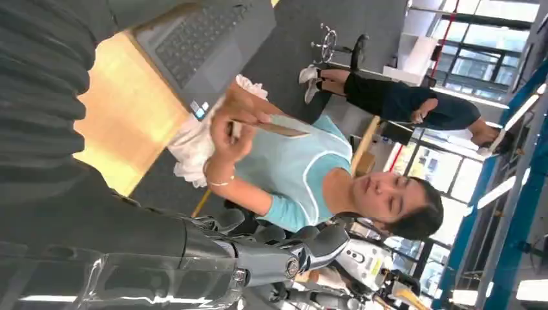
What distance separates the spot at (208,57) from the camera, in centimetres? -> 59.9
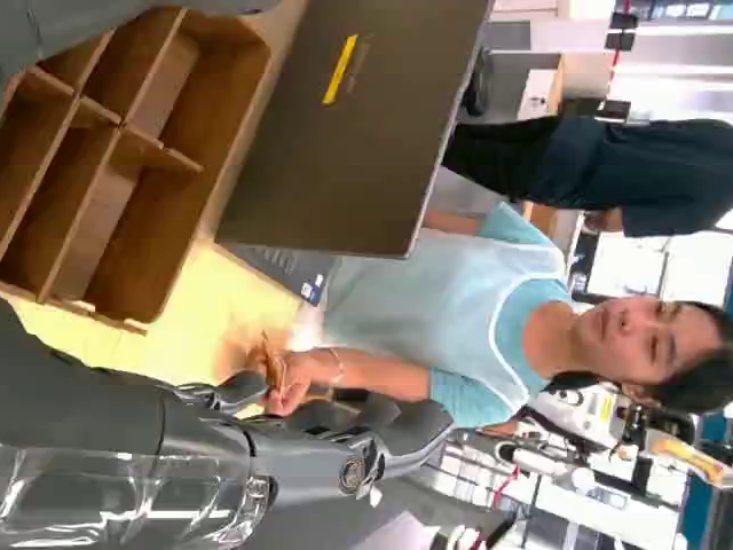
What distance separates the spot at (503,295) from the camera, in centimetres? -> 89.7
